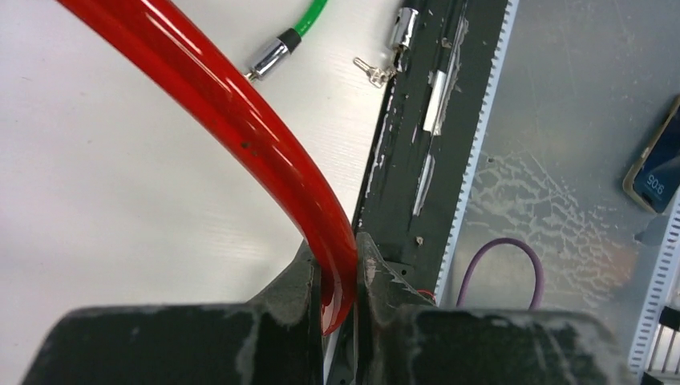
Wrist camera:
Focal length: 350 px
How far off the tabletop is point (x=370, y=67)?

0.0 centimeters

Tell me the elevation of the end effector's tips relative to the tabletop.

22.9 centimeters

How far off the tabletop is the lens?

37.2 centimeters

